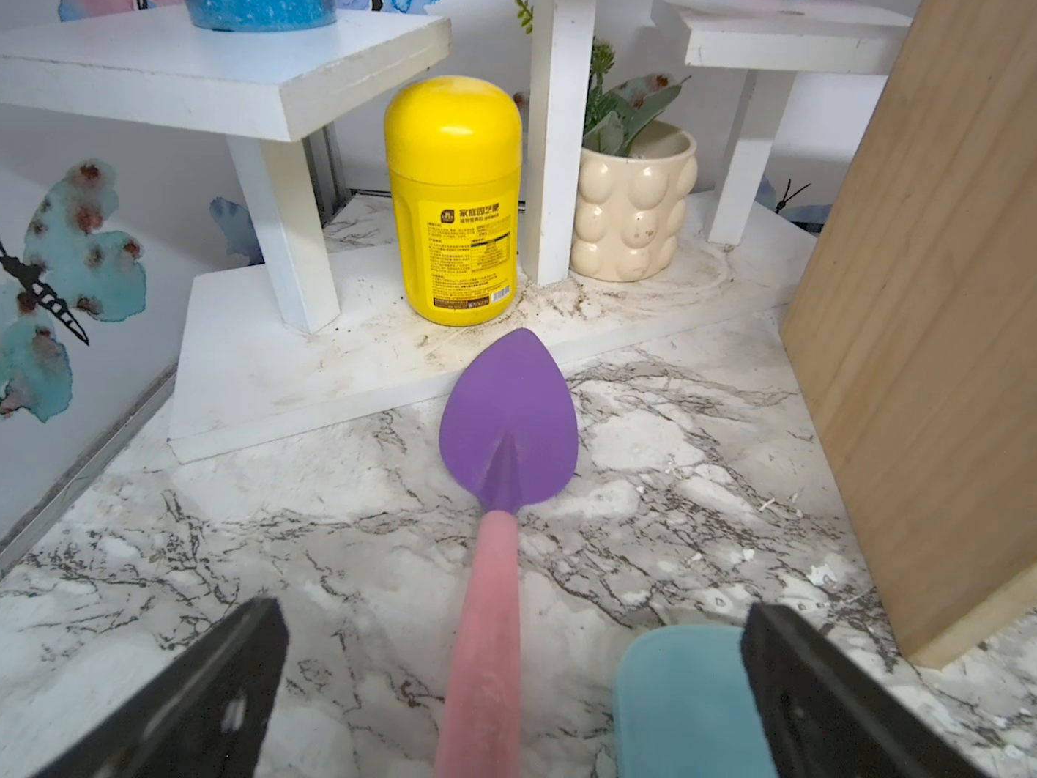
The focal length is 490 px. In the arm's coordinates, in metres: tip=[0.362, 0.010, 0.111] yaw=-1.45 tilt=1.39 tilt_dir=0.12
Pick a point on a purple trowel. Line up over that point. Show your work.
Purple trowel: pixel (508, 434)
Going straight down, the gripper lands at: (506, 756)
Offset right in the image: about -0.001 m
Offset up in the image: about 0.127 m
Image right, in the arm's axes = (cos(yaw), sin(yaw)) = (cos(-1.45), sin(-1.45)) = (0.121, -0.993)
Image up, in the arm's axes = (-sin(yaw), cos(yaw)) = (0.993, 0.121)
Move = offset right * image right + offset up * image up = -0.001 * (0.121, -0.993) + 0.127 * (0.993, 0.121) = (0.126, 0.016) m
New position = tip + move = (0.362, 0.010) + (0.126, 0.016) = (0.488, 0.026) m
Distance to move = sqrt(0.126^2 + 0.016^2) = 0.127 m
Lined up already (within 0.02 m)? 0.127 >= 0.02, so no
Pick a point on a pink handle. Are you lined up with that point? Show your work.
Pink handle: pixel (479, 739)
Going straight down, the gripper lands at: (506, 756)
Offset right in the image: about -0.008 m
Offset up in the image: about 0.003 m
Image right, in the arm's axes = (cos(yaw), sin(yaw)) = (cos(-1.45), sin(-1.45)) = (0.121, -0.993)
Image up, in the arm's axes = (-sin(yaw), cos(yaw)) = (0.993, 0.121)
Move = offset right * image right + offset up * image up = -0.008 * (0.121, -0.993) + 0.003 * (0.993, 0.121) = (0.002, 0.008) m
New position = tip + move = (0.362, 0.010) + (0.002, 0.008) = (0.364, 0.018) m
Distance to move = sqrt(0.002^2 + 0.008^2) = 0.008 m
Lined up (within 0.02 m)? 0.008 < 0.02, so yes
